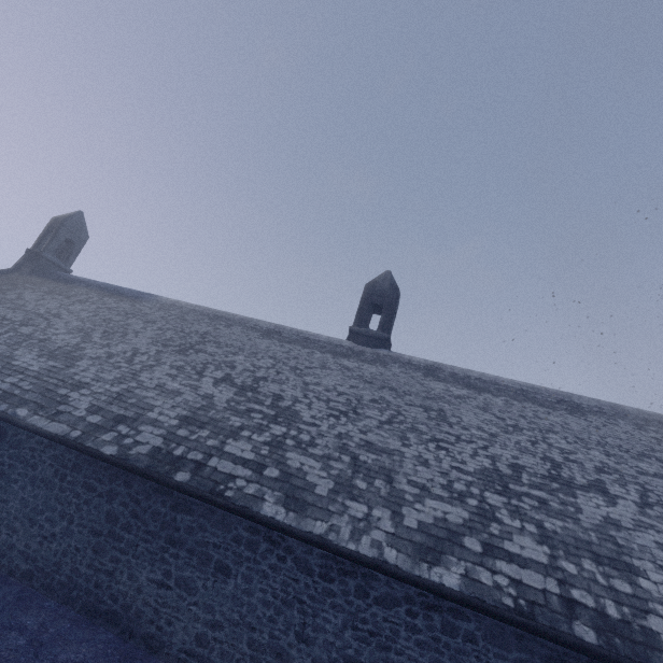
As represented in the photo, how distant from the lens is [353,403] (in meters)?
11.2

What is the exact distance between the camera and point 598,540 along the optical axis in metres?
7.27

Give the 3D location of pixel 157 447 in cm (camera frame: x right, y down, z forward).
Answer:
(-423, 283, 838)

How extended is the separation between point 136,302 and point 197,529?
1291cm

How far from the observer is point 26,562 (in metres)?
7.53

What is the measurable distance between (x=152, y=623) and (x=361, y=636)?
4.08 metres

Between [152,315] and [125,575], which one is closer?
[125,575]

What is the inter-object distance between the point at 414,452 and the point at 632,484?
5645mm

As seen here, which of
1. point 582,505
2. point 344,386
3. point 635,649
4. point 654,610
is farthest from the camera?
point 344,386

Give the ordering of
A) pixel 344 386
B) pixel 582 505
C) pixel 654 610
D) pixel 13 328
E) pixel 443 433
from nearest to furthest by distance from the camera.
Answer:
pixel 654 610, pixel 582 505, pixel 443 433, pixel 344 386, pixel 13 328

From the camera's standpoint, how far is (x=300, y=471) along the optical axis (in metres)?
8.14

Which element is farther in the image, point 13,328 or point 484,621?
point 13,328

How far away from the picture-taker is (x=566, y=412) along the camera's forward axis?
1210 centimetres

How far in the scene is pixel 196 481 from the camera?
24.8 feet

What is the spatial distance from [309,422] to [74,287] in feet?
50.5

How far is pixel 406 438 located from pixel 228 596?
18.3ft

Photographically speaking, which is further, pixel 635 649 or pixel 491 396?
pixel 491 396

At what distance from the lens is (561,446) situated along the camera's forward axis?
10246mm

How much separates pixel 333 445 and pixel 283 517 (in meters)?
2.52

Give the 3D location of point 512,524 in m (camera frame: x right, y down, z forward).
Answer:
(3.91, 4.18, 7.43)

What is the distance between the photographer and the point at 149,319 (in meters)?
15.2

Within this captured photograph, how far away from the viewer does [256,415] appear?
9884mm

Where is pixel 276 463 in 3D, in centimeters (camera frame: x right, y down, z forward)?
(-134, 319, 829)
